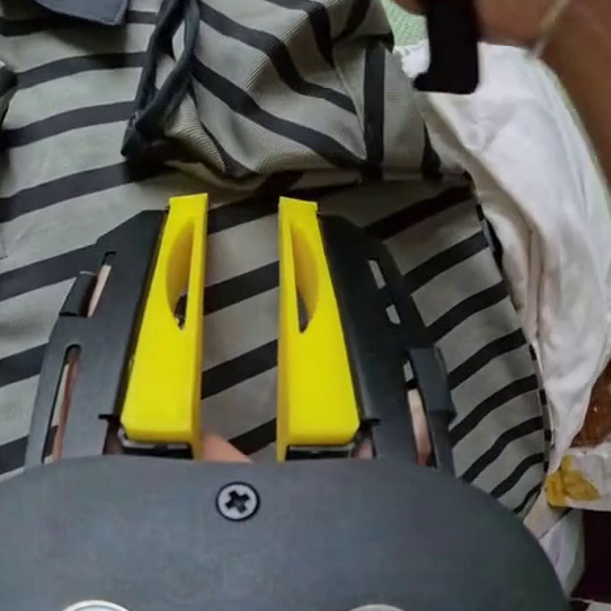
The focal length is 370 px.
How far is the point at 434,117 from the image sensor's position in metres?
0.23

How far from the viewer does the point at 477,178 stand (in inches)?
8.88

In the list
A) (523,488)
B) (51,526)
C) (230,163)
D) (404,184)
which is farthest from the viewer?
(523,488)

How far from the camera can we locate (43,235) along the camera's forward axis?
13.2cm

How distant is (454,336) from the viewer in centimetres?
21.7

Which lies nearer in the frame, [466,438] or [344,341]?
[344,341]

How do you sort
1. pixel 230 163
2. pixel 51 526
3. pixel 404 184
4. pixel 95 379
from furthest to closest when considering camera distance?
pixel 404 184
pixel 230 163
pixel 95 379
pixel 51 526

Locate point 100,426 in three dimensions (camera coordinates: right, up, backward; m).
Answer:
(-0.038, -0.025, -0.062)

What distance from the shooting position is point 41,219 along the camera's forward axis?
5.19 inches

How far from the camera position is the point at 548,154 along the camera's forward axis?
236 millimetres

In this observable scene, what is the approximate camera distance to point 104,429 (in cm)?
6.2

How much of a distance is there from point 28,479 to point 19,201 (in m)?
0.14

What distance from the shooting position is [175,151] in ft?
0.48

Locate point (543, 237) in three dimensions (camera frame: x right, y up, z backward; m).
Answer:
(0.156, 0.035, -0.213)

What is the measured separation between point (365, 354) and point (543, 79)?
422 mm

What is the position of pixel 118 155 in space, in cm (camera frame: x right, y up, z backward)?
(-8.9, 7.0, -15.0)

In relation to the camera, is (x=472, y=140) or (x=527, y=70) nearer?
(x=472, y=140)

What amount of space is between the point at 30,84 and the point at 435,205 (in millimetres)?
242

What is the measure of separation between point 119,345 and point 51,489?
3.5cm

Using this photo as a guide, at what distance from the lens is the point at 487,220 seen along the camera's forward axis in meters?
0.23

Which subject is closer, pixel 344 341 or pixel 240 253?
pixel 344 341

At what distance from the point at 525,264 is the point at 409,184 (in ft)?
0.32
